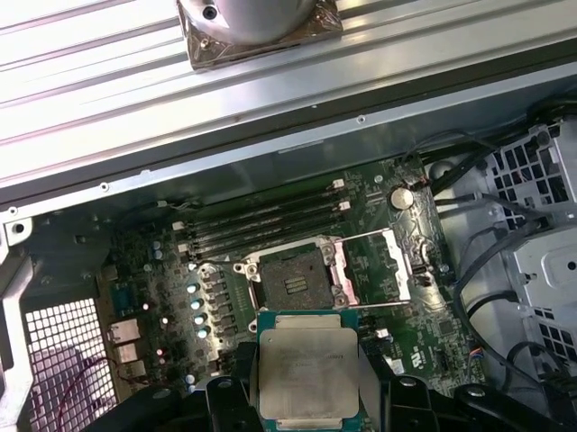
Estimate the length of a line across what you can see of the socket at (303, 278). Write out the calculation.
True size ≈ 8.4 cm
Opposite edges: (253, 290), (345, 268)
Apparent size = sqrt((345 - 253)^2 + (290 - 268)^2) = 95 px
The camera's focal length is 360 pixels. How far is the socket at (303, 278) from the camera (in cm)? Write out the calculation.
Depth = focal length * true size / apparent size = 360 * 8.4 / 95 = 31.8 cm
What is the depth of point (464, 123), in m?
0.283
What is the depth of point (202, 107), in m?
0.365
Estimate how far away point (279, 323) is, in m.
0.156
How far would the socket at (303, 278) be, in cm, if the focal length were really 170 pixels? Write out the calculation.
Depth = focal length * true size / apparent size = 170 * 8.4 / 95 = 15.0 cm
